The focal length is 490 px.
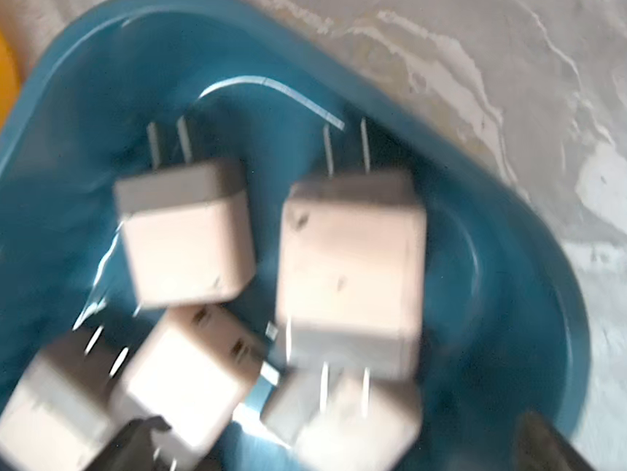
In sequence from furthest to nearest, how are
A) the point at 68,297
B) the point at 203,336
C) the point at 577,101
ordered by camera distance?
the point at 68,297, the point at 203,336, the point at 577,101

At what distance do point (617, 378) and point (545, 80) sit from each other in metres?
0.10

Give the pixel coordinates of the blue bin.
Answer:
(539, 282)

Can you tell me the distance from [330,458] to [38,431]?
0.11 metres

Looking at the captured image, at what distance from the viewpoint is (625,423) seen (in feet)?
0.58

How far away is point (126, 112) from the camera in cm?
17.4

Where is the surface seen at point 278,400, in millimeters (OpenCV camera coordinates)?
(-11, 50, 172)

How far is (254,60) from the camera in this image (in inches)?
6.78

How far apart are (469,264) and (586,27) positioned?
0.278ft

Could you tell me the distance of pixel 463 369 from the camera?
176 mm

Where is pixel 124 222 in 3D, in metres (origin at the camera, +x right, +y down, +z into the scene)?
(-0.065, -0.005, 0.174)

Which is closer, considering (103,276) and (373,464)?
(373,464)

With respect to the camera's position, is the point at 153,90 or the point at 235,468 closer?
the point at 153,90

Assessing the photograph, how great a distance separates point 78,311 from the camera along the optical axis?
0.21 m

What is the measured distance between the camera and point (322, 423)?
0.547 feet

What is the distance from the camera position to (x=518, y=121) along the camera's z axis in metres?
0.16

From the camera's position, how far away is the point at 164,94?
0.18m

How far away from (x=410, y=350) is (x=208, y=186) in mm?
81
